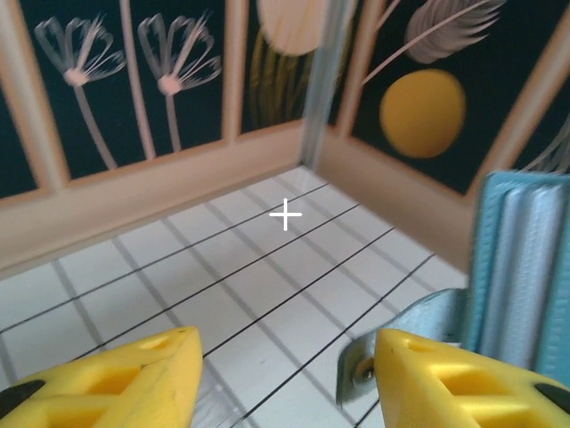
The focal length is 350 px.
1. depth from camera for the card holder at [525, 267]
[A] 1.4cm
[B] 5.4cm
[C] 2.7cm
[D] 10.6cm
D
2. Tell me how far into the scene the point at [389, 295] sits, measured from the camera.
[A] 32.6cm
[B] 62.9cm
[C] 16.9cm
B
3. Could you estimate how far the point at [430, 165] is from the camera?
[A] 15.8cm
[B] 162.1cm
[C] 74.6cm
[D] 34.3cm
C
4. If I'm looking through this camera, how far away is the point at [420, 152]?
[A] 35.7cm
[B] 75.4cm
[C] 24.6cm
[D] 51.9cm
B
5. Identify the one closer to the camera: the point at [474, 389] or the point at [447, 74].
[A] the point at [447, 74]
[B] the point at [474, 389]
B
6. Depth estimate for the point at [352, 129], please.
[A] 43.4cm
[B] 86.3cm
B
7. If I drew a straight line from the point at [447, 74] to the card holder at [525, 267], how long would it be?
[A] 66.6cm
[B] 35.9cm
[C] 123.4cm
A
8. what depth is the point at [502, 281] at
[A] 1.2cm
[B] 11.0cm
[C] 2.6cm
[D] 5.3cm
B
